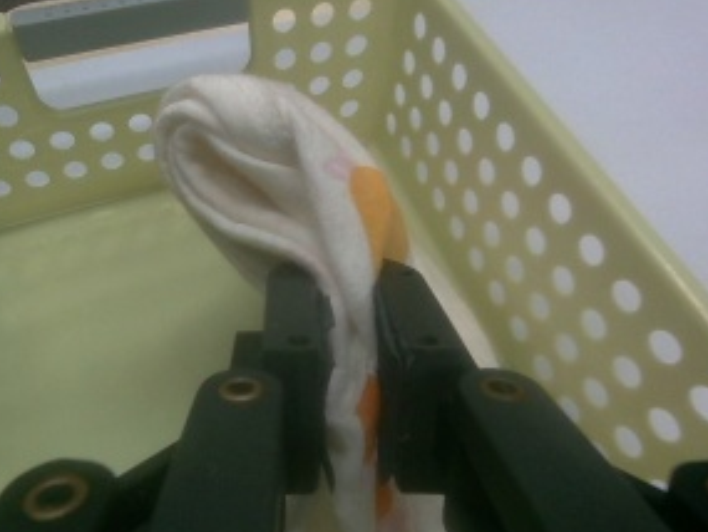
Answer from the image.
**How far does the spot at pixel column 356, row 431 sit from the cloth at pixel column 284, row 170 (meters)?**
0.054 meters

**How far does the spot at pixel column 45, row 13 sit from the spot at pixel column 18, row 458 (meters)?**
0.146 meters

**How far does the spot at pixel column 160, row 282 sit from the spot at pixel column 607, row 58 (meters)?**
0.276 meters

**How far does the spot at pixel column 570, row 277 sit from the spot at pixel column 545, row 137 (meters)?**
0.041 meters

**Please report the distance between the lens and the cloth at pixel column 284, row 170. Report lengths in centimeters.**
11.1 centimeters

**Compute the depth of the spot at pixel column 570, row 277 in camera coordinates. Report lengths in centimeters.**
16.4 centimeters

